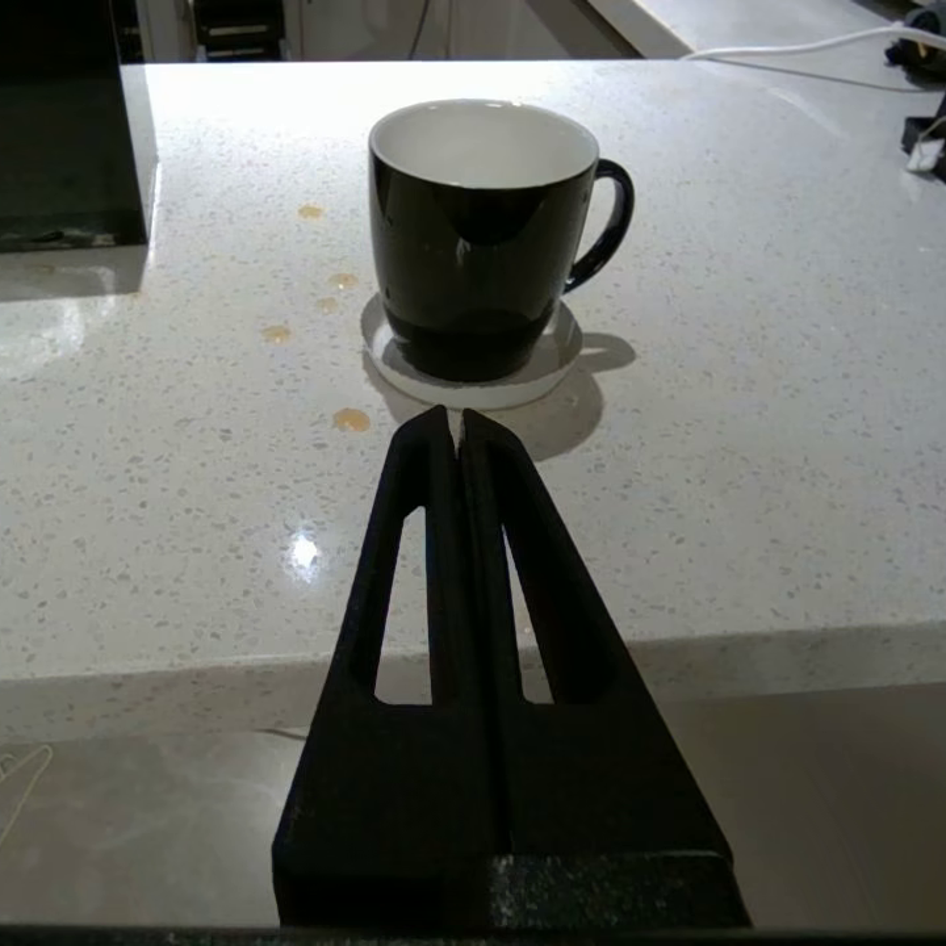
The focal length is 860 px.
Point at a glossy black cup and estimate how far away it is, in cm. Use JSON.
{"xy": [478, 248], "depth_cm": 32.7}
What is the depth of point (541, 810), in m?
0.076
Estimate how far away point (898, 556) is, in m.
0.315
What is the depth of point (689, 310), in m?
0.441
